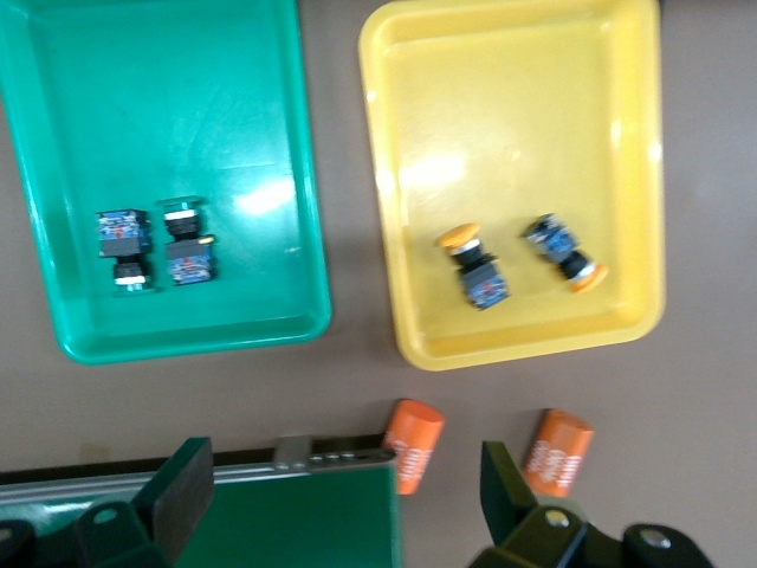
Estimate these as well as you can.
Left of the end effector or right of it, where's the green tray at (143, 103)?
Left
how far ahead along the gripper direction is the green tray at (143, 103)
27.7 centimeters
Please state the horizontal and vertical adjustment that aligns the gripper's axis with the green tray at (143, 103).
20.4 centimeters left / 19.6 centimeters up
